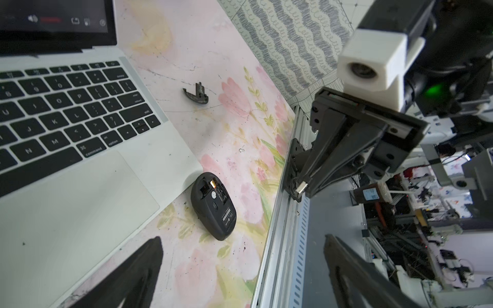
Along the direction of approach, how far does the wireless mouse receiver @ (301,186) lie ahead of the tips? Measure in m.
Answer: 0.072 meters
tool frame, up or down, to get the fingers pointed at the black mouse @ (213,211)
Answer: Down
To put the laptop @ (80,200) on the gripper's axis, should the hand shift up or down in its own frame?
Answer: Down
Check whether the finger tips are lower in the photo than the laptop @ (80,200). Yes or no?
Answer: Yes
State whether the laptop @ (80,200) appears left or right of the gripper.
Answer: Left
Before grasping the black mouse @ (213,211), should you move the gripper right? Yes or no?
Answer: No
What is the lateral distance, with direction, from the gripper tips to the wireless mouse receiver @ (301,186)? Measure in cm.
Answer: 5.7 centimeters right
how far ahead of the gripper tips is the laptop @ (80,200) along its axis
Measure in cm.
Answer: 6.9 centimeters
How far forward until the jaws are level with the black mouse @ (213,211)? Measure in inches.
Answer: 4.6 inches
